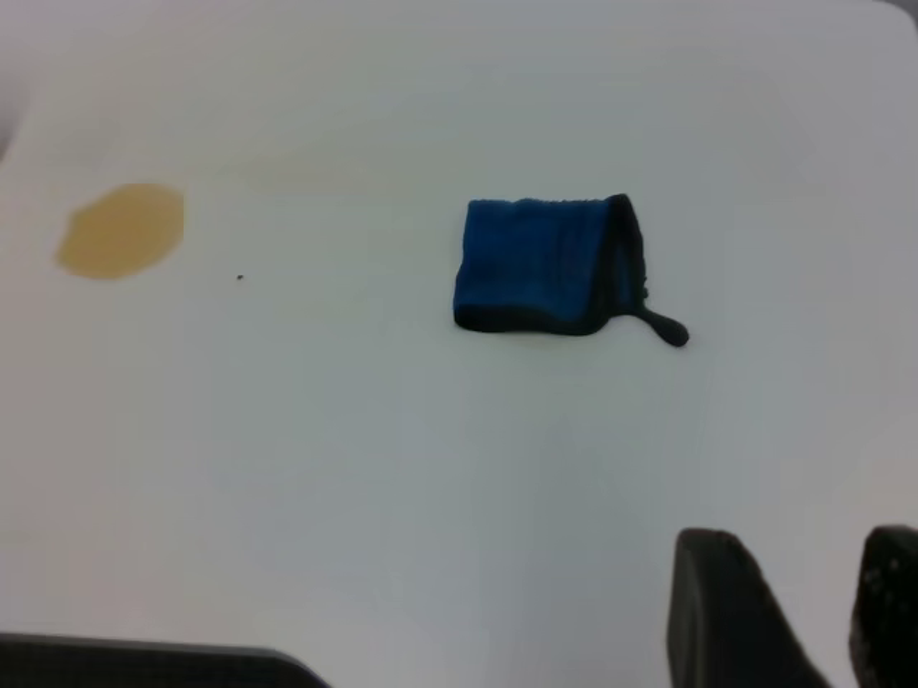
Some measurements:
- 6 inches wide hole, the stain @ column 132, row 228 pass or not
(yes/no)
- Yes
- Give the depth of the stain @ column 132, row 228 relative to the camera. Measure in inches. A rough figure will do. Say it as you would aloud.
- Twenty inches
